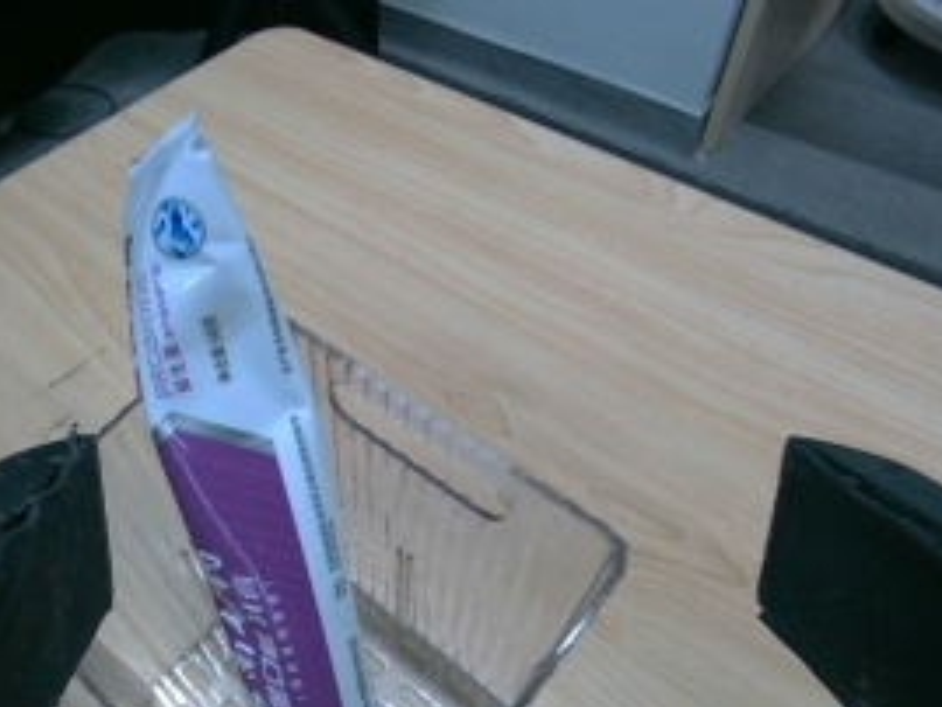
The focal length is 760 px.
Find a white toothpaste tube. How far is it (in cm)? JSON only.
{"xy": [225, 383], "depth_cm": 17.3}
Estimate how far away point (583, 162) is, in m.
0.402
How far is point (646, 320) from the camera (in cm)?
33.4
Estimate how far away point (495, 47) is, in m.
1.445
